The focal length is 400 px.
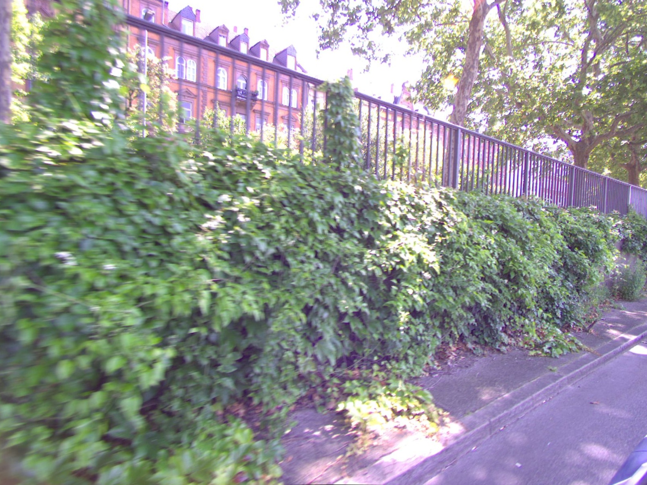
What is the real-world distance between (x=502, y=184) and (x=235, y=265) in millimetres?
4629

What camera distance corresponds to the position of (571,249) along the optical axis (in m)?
5.87

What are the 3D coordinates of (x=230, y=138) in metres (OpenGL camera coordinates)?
(-0.69, 0.74, -2.99)

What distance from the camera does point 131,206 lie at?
78.3 inches

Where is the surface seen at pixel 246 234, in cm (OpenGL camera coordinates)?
(-50, 5, -262)

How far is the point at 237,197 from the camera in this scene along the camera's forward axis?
2708 millimetres

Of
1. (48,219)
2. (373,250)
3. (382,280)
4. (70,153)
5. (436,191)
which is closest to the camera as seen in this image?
(48,219)

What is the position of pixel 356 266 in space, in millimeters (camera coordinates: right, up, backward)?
(254, -179, -3089)

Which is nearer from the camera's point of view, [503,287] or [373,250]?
[373,250]

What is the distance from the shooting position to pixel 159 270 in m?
2.06

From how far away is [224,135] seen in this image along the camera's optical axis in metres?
2.99

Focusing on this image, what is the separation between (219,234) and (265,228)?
0.33 m

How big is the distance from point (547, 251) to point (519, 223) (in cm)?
58

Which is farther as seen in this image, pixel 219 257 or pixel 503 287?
pixel 503 287

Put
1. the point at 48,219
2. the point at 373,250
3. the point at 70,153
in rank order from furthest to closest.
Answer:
1. the point at 373,250
2. the point at 70,153
3. the point at 48,219

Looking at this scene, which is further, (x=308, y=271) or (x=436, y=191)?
(x=436, y=191)

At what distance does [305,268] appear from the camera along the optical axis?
2.85 metres

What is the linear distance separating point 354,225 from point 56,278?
7.23 feet

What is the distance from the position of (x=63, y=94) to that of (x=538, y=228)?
16.8 ft

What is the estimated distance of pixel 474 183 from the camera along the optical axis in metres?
5.43

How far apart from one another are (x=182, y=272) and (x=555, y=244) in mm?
4876

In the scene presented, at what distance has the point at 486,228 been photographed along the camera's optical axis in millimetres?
4662

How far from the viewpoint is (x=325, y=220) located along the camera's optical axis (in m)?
3.03
